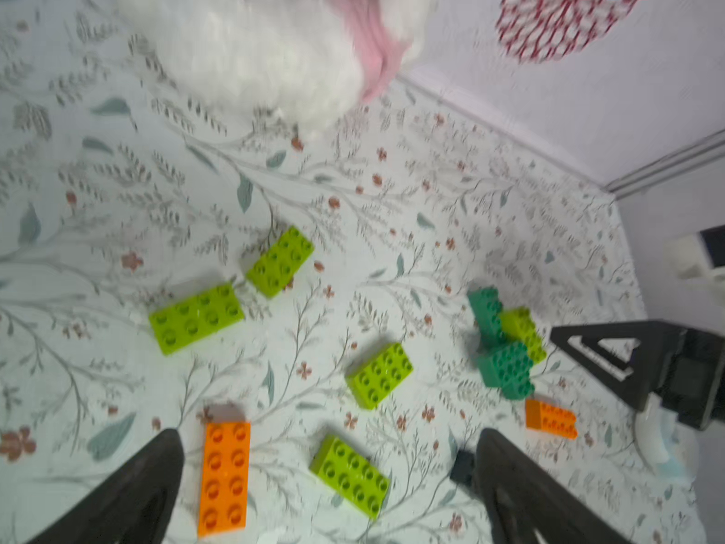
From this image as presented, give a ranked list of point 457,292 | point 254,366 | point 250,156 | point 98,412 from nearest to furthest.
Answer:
point 98,412 → point 254,366 → point 250,156 → point 457,292

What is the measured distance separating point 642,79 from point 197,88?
68.7cm

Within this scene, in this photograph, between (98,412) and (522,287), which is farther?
(522,287)

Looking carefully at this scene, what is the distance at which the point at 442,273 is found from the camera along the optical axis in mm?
402

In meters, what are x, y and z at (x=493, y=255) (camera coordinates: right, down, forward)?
(0.188, -0.022, 0.468)

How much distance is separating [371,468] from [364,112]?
389 mm

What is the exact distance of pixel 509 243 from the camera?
0.499 metres

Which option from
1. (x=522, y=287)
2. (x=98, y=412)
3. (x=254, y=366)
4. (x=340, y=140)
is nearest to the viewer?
(x=98, y=412)

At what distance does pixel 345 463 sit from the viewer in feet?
0.847

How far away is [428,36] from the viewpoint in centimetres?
47.3

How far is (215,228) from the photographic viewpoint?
0.884ft

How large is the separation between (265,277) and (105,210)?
0.443 ft

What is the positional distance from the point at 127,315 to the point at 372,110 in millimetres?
368

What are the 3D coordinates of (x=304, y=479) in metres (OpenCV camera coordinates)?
(-0.049, 0.163, 0.256)

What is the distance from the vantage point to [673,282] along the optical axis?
0.692 meters

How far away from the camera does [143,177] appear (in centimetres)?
24.8

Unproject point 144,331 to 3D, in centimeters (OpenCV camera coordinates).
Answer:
(-16.8, 4.3, 22.2)

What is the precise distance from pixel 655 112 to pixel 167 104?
0.794m

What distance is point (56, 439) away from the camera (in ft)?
0.595

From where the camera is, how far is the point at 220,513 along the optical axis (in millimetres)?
204

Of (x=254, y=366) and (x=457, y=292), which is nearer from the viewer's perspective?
(x=254, y=366)

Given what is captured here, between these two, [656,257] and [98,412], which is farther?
[656,257]

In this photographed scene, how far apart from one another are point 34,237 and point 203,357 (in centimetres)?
14.5
